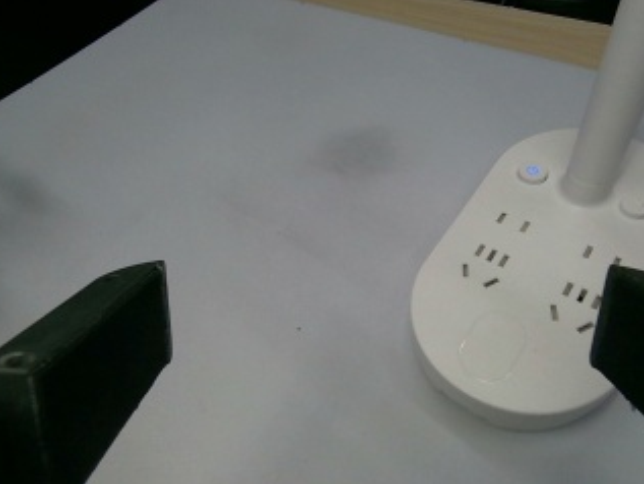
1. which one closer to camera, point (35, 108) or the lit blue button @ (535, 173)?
the lit blue button @ (535, 173)
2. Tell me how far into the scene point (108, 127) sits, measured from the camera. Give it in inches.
16.7 in
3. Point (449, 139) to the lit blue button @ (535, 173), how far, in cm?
8.6 cm
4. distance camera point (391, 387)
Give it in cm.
22.2 cm
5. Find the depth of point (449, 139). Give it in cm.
31.3 cm
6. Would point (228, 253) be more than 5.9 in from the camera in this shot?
yes
